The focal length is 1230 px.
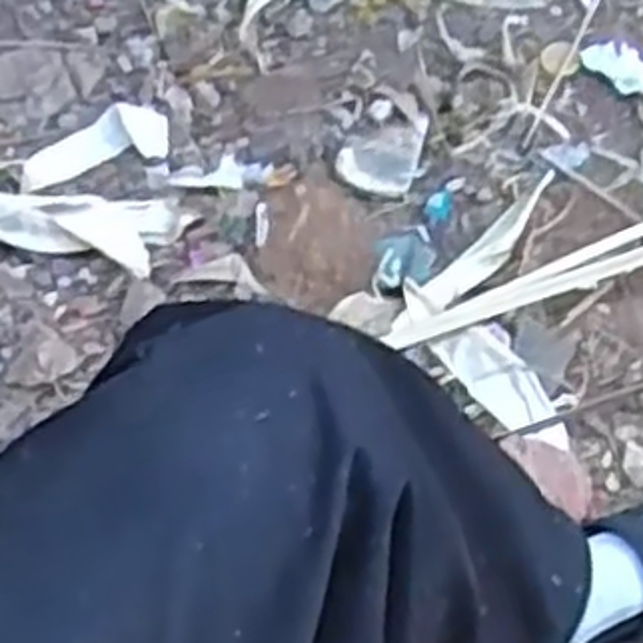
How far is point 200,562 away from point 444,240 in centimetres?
67.4

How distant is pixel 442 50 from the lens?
3.770ft

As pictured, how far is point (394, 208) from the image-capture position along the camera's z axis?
3.459 ft

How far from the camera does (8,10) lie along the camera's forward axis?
120.9cm

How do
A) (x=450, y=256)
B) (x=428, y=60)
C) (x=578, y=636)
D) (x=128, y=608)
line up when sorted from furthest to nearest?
1. (x=428, y=60)
2. (x=450, y=256)
3. (x=578, y=636)
4. (x=128, y=608)

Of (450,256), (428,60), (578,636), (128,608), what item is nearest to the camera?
(128,608)

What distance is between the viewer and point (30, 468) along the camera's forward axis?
412mm

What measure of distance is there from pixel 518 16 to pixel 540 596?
0.66 meters

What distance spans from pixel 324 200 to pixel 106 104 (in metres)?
0.23

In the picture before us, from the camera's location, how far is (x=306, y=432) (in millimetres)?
414

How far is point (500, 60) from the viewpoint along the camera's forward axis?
1136 millimetres

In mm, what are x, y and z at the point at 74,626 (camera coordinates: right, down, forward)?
(-76, 94, 380)

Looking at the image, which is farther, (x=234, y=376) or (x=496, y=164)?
(x=496, y=164)

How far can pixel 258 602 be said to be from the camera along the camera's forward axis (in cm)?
40.8

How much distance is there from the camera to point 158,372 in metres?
0.42

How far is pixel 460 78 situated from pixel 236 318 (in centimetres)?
74.8

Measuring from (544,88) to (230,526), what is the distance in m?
0.80

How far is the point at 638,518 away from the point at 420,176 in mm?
387

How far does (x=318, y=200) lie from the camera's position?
1055 millimetres

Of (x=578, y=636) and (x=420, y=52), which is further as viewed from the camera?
(x=420, y=52)

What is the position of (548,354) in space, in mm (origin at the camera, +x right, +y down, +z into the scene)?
(181, 26, 970)

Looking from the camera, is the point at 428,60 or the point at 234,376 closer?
the point at 234,376

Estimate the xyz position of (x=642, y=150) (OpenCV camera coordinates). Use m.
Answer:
(0.284, -0.151, 1.075)
